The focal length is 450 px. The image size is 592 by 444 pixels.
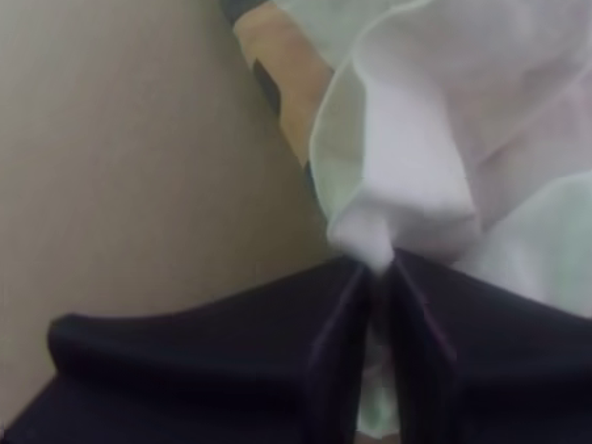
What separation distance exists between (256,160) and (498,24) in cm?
8.1

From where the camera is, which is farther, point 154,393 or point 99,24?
point 99,24

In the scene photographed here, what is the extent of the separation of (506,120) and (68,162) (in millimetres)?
135

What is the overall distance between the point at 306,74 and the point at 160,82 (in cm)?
5.4

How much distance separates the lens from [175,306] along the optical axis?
0.132m

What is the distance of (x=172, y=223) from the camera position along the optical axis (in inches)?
5.33

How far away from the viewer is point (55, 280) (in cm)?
13.4

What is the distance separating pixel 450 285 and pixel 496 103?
0.169ft

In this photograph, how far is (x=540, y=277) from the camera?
0.094 metres

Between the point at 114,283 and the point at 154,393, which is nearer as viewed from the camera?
the point at 154,393

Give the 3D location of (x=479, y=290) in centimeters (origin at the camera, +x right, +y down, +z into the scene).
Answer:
(2.9, 1.2, 6.9)

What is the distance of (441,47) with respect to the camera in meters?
0.088

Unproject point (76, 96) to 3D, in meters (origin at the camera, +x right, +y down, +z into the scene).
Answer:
(-0.079, -0.040, 0.142)

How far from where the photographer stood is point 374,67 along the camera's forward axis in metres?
0.090

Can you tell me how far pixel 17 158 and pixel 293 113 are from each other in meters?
0.103

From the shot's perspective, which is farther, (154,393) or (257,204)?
(257,204)

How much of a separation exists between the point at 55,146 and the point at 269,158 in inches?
3.00

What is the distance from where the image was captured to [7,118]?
141mm

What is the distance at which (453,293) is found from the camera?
0.069m

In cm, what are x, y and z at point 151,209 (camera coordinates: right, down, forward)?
(-4.5, -0.3, 13.6)

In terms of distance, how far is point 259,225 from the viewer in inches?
5.32
